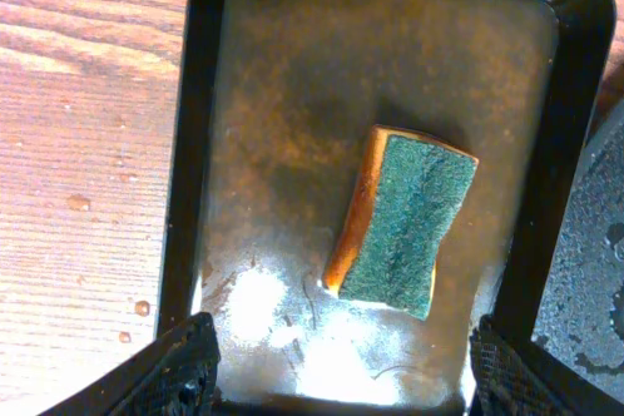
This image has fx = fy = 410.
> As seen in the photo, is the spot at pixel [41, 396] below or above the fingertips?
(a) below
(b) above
(a) below
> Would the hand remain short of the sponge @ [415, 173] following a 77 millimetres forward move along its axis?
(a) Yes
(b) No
(a) Yes
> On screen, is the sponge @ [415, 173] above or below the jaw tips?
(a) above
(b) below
(a) above
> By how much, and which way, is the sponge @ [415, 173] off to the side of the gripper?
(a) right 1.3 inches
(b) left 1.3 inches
(a) right 1.3 inches
